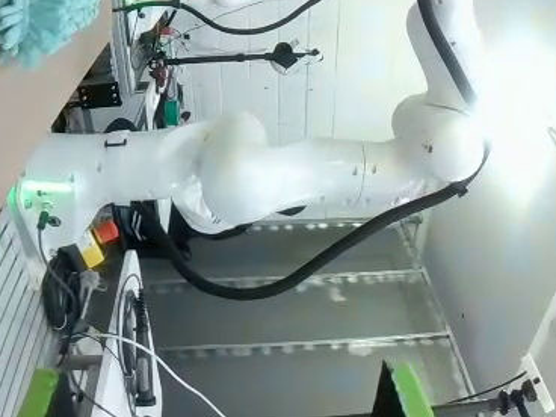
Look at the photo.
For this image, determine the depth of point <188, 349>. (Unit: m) 3.24 m
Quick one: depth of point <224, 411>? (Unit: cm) 292 cm
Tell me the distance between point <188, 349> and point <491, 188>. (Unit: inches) 79 in
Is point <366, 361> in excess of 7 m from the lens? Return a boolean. false
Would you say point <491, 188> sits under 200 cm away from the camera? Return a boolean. false
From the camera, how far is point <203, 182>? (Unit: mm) 785 mm
